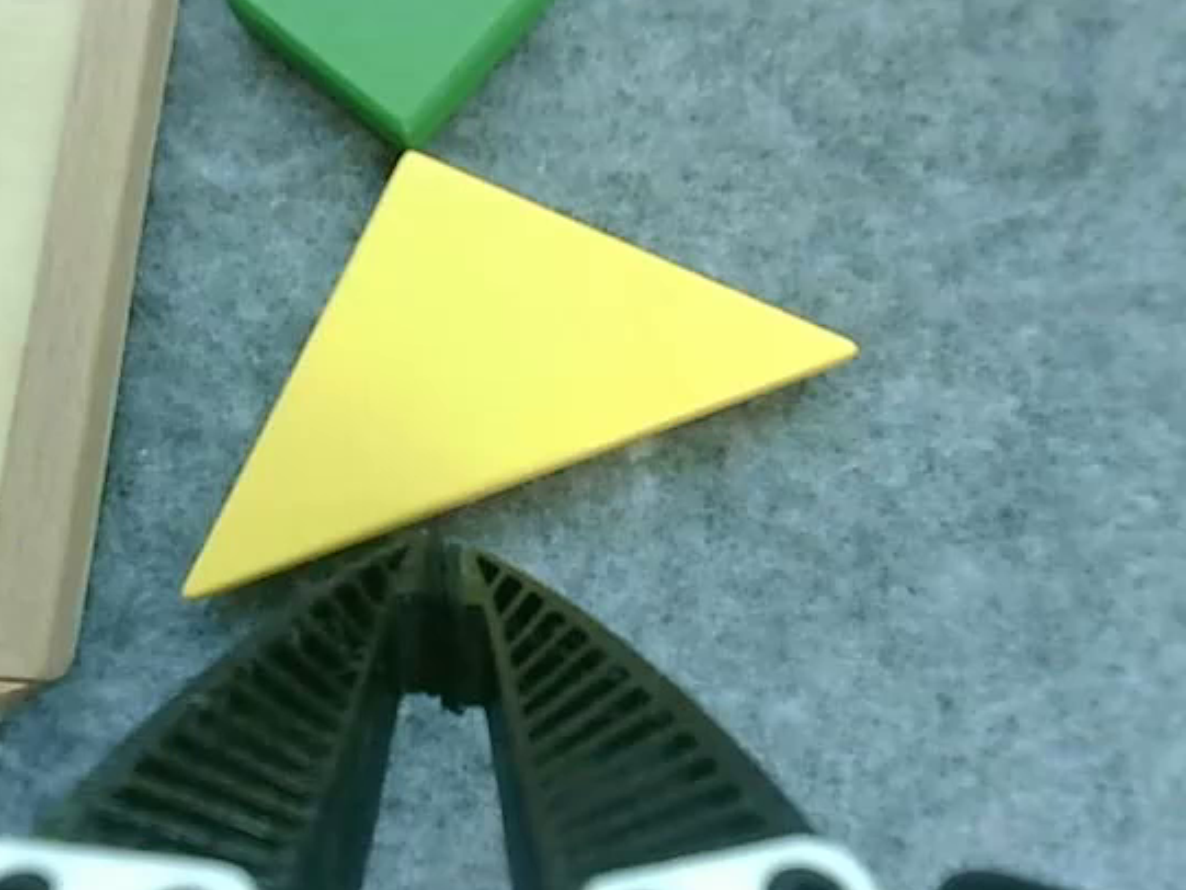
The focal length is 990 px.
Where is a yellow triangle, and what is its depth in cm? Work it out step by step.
Position in the image: (496, 343)
Opposite edges: (403, 155), (523, 480)
Span in pixels = √((523 - 403)² + (480 - 155)²) = 346 px
Physical span ≈ 4.8 cm
Distance = focal length × physical span / span in pixels = 990 × 4.8 / 346 = 13.7 cm
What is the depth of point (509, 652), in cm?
10.4
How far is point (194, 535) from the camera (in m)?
0.138
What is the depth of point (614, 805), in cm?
8.5
